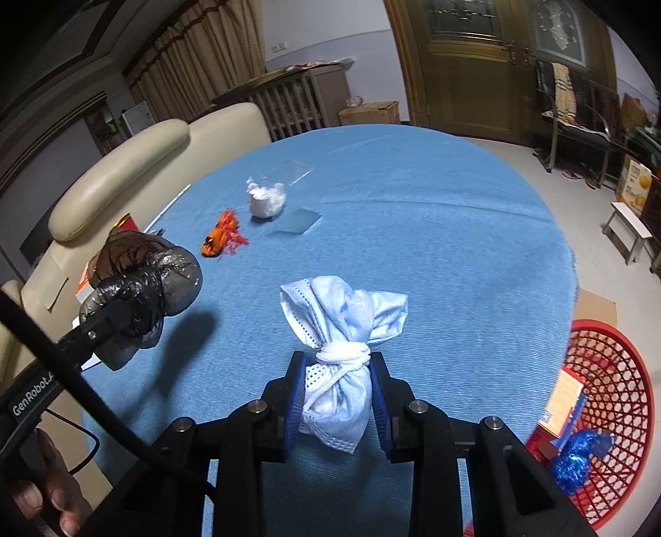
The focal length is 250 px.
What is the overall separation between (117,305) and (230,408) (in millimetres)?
118

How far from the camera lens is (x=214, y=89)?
2.201m

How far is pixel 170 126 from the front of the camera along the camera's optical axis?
51.8 centimetres

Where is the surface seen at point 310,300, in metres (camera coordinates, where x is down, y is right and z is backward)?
(0.004, -0.010, -0.110)

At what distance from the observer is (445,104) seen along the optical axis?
5.706 feet

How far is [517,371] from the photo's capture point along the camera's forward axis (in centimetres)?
13.7

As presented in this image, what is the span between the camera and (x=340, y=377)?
3.80 inches

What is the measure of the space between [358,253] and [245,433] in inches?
8.35

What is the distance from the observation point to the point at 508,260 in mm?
198

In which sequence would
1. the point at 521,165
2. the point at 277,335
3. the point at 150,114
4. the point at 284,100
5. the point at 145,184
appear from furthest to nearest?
the point at 150,114 → the point at 284,100 → the point at 521,165 → the point at 145,184 → the point at 277,335

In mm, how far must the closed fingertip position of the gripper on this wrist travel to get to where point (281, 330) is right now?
98

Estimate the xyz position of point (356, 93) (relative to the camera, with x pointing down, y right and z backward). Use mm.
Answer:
(-1951, 224, -1939)

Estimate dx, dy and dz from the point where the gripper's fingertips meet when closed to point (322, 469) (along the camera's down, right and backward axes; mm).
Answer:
(79, -9, -6)

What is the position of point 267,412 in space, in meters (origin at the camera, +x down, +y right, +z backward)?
(0.038, -0.021, -0.072)

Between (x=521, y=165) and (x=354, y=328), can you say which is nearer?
(x=354, y=328)

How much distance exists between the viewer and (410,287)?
0.690ft

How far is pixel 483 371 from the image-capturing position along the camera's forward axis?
14.7 cm

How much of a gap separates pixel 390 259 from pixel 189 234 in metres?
0.359

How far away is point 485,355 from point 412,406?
4.60 inches

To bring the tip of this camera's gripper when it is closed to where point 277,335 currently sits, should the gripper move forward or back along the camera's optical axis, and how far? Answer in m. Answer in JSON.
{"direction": "forward", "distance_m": 0.084}

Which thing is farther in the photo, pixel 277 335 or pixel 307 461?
pixel 277 335

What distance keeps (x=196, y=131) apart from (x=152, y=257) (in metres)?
0.757

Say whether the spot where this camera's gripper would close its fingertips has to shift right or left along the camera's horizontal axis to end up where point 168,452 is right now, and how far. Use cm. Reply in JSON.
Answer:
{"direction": "left", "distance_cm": 4.7}

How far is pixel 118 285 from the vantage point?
0.386ft

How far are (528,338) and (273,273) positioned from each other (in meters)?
0.249

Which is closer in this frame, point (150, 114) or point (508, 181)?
point (508, 181)

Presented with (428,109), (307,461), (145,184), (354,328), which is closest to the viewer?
(354,328)
